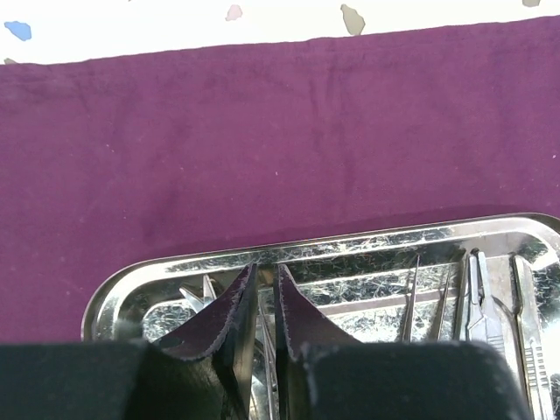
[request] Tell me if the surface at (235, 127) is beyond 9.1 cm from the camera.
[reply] yes
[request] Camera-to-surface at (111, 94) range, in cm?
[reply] ~17.0 cm
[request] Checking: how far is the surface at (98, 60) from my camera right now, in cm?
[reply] ~17.2 cm
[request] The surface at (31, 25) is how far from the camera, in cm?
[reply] ~17.2 cm
